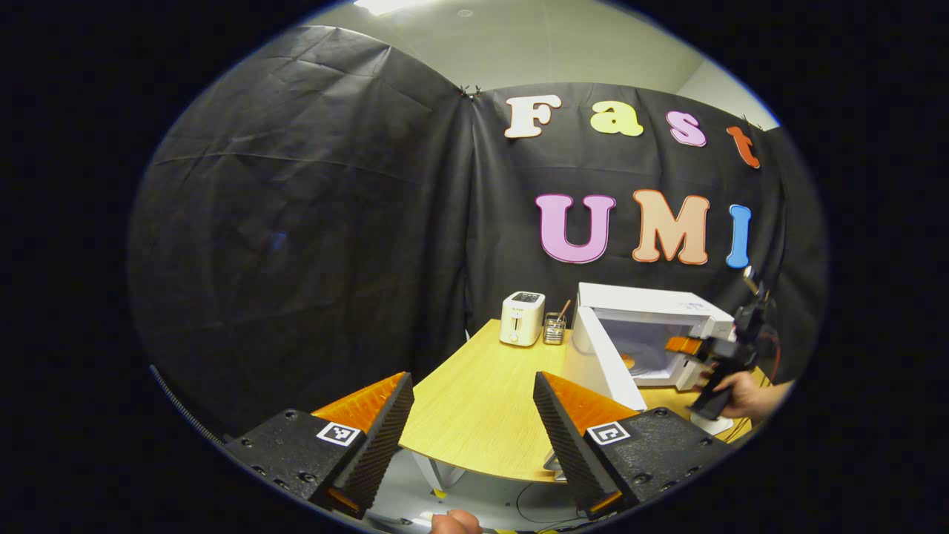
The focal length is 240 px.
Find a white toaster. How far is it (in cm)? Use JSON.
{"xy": [522, 308], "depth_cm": 64.5}
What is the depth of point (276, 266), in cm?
36.1
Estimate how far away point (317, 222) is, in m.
0.442
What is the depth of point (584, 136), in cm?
73.8
